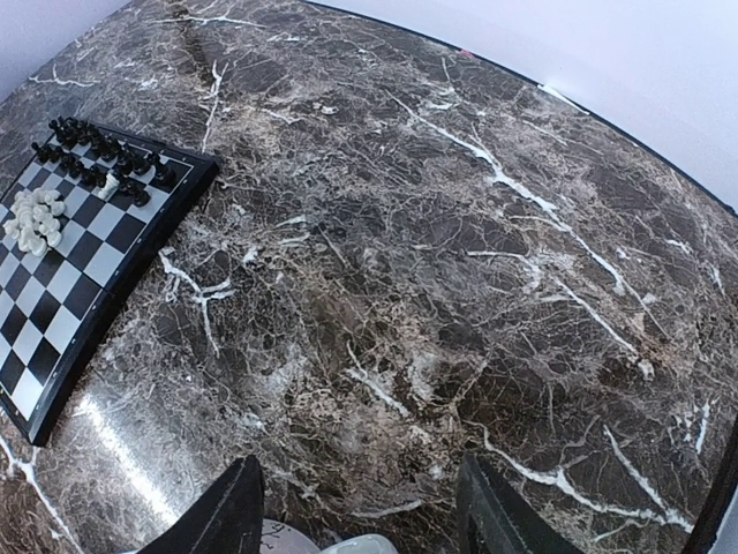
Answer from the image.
Measure the gap from the fingertips to the board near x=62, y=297.
Answer:
about 11.9 inches
Suppose you drive the end effector forward by 5.3 inches. Would you still come up short of the white horse-headed chess knight near x=35, y=227? Reply YES or NO.
Answer:
YES
The white horse-headed chess knight near x=35, y=227 sideways from the fingers: how far?
Answer:
left: 12.0 inches
